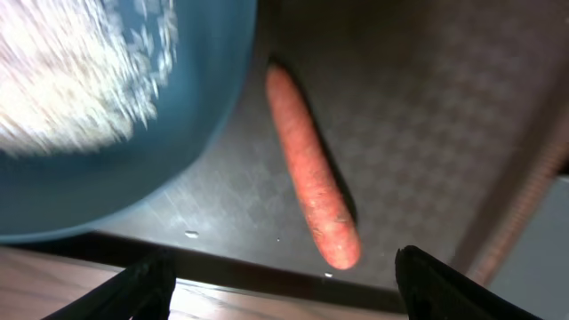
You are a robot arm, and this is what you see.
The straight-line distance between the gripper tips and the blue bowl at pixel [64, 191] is 0.119 m.
